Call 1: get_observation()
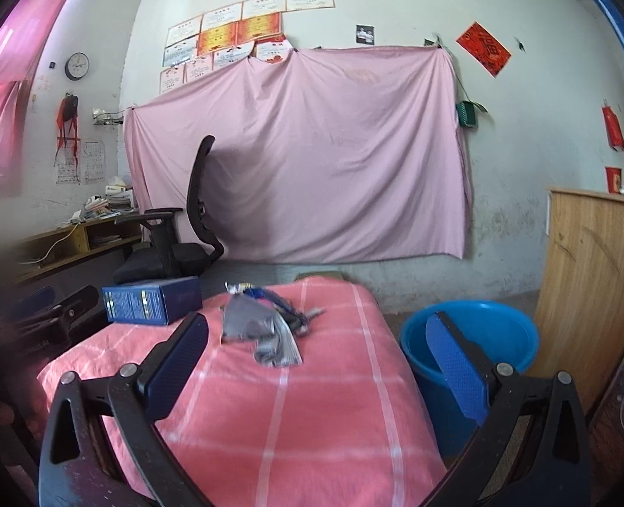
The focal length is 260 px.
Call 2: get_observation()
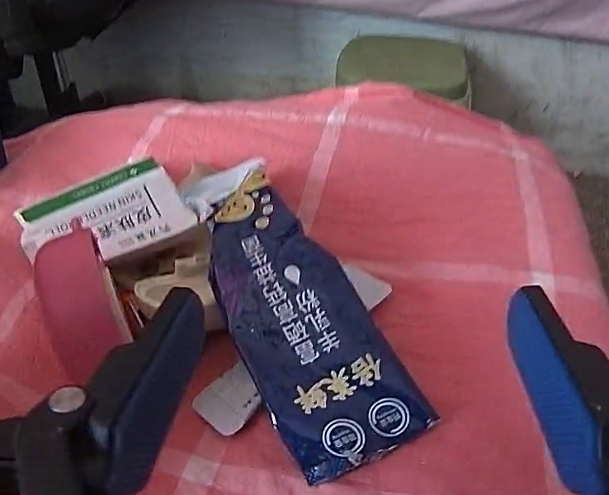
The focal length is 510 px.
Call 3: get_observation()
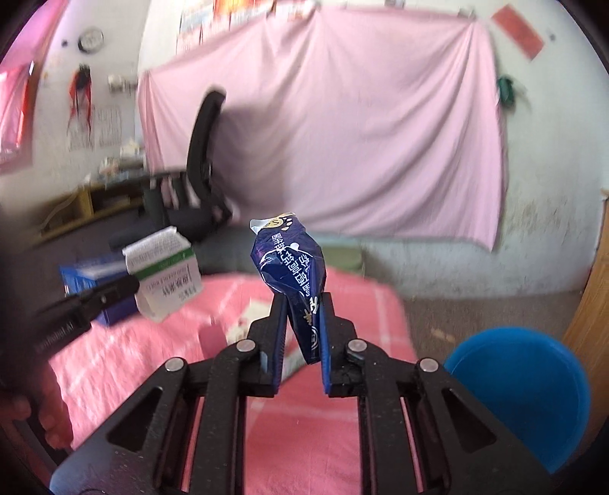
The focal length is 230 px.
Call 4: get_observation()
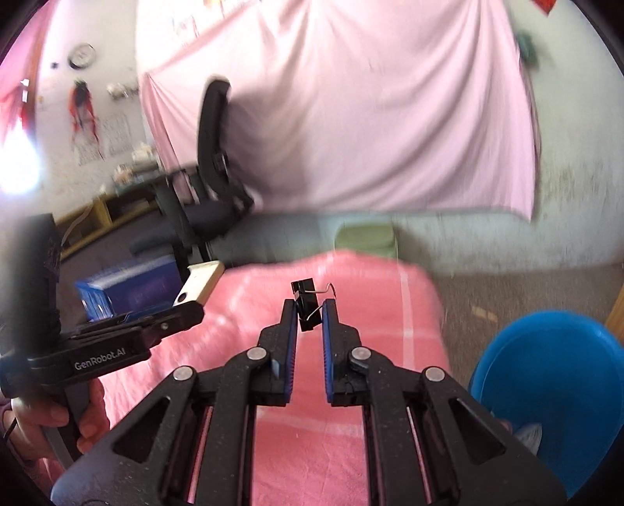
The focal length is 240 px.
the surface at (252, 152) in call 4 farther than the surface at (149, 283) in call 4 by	72.9cm
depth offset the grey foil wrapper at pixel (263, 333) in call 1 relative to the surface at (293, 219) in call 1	-93.4cm
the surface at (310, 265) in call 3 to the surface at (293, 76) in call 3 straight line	106.0cm
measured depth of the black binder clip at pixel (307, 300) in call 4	12.2cm
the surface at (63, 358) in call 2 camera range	14.0cm
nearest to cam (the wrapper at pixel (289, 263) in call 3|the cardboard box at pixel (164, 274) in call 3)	the wrapper
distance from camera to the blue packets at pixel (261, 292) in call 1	40.0cm
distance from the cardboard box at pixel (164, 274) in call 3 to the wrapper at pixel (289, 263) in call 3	13.4cm
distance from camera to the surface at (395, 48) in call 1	96.1cm
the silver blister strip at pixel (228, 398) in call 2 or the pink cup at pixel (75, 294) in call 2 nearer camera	the pink cup
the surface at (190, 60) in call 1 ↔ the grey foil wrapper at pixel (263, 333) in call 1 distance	166.6cm
